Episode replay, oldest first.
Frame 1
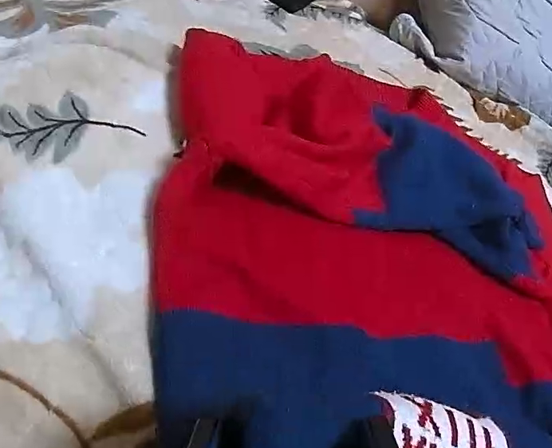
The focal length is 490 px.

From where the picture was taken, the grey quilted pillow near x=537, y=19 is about 62.3 centimetres away.
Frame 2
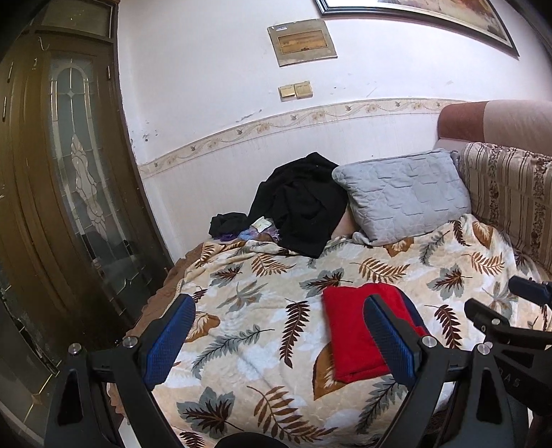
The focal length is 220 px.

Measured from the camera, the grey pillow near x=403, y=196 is 74.5 centimetres away.
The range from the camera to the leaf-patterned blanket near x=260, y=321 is 52.5 centimetres.
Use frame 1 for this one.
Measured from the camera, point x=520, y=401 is 24.6 centimetres away.
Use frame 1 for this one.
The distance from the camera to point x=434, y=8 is 61.4 centimetres.
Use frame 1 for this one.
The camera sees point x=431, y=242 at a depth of 32.7 centimetres.
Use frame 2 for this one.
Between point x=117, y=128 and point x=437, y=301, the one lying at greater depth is point x=117, y=128.
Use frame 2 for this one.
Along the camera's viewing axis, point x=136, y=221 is 112.9 centimetres out.
